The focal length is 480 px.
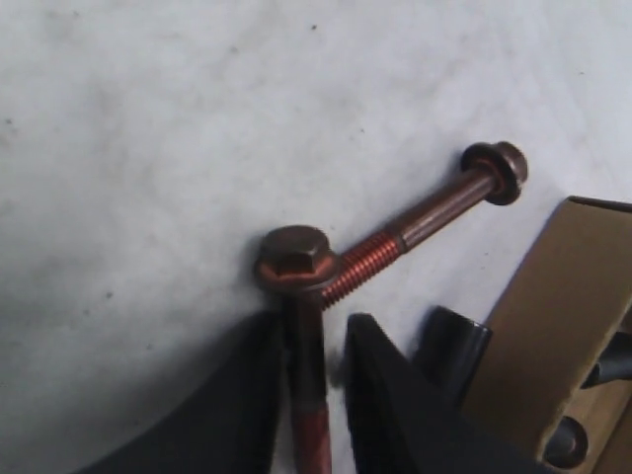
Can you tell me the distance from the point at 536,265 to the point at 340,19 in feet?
0.37

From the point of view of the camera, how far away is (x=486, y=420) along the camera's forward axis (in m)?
0.15

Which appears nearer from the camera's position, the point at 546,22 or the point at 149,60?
the point at 149,60

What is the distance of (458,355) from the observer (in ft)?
0.47

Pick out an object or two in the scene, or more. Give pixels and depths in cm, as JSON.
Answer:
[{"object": "copper bolt", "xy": [293, 259], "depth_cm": 9.7}]

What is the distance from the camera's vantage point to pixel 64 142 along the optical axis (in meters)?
0.09

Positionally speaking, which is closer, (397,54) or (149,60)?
(149,60)

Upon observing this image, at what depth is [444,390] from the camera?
141 mm

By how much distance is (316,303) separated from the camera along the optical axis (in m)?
0.11

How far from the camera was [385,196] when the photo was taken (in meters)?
0.13

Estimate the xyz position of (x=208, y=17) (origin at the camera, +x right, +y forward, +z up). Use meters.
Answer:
(-0.021, 0.094, 0.038)

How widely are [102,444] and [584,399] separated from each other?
0.665 ft

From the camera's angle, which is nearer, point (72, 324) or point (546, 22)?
point (72, 324)

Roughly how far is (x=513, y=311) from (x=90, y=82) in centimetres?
14.4

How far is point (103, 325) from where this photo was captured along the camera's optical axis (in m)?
0.10

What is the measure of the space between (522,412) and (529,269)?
0.161ft

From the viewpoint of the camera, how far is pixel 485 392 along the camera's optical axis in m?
0.15

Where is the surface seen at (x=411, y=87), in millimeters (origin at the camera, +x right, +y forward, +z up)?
(25, 126, 33)
